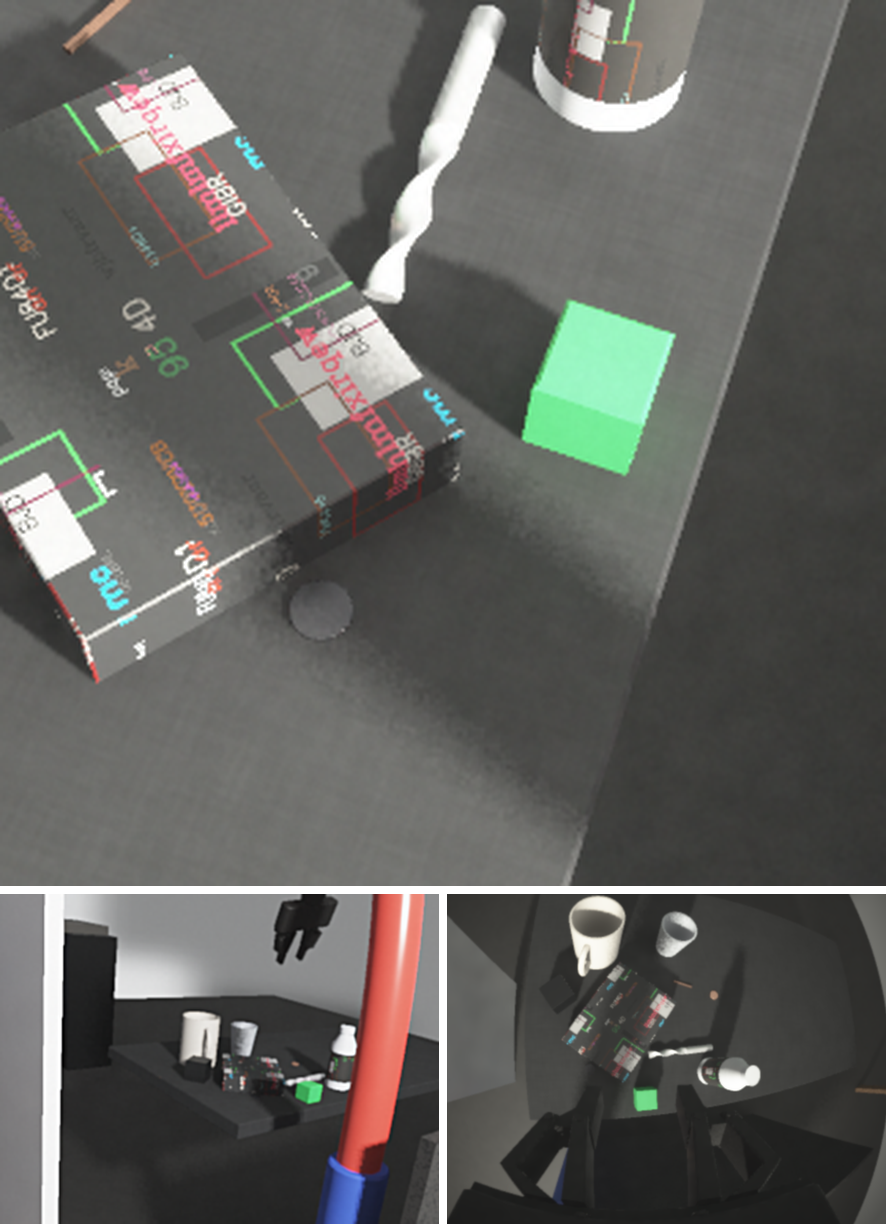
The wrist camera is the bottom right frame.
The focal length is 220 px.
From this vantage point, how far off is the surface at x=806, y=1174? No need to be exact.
23 inches

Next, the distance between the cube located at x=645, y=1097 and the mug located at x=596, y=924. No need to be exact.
13 inches

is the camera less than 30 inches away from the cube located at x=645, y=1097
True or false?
True

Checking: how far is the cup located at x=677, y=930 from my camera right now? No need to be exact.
15 inches

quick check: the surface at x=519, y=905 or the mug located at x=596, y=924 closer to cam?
The mug located at x=596, y=924

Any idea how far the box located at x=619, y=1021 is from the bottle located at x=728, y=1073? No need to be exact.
8 inches

